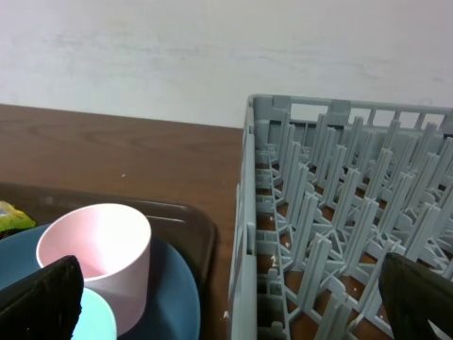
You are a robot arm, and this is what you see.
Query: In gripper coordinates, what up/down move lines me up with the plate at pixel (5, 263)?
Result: 10.5cm down
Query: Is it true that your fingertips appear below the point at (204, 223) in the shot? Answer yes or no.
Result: yes
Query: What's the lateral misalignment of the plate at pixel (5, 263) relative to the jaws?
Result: 18.2cm left
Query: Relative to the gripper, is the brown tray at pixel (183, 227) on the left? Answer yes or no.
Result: yes
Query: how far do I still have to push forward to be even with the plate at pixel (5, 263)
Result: 12.3cm
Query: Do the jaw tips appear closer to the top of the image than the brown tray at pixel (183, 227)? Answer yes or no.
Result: no
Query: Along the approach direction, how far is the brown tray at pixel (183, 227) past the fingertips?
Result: 22.3cm
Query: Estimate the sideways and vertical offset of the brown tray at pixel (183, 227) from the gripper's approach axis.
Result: 4.8cm left; 13.8cm down
